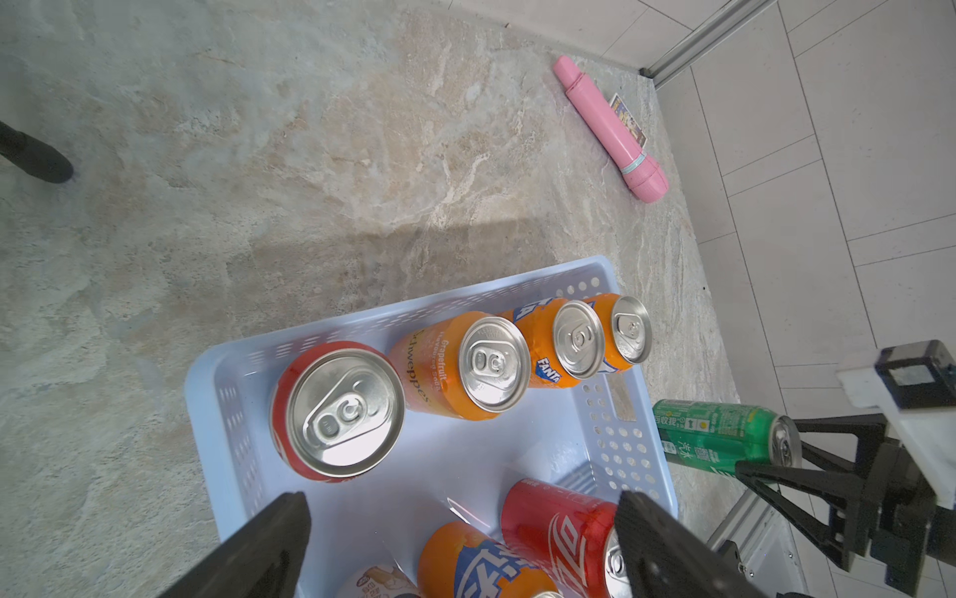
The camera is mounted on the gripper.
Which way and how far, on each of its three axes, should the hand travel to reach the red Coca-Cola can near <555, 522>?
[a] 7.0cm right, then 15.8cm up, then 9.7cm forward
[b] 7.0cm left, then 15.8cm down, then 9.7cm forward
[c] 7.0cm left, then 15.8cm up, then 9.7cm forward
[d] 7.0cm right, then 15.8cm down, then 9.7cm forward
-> d
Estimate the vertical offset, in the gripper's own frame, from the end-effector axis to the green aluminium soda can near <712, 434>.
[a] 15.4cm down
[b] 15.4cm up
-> a
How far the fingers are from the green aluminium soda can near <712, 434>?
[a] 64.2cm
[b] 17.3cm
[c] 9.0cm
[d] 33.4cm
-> d
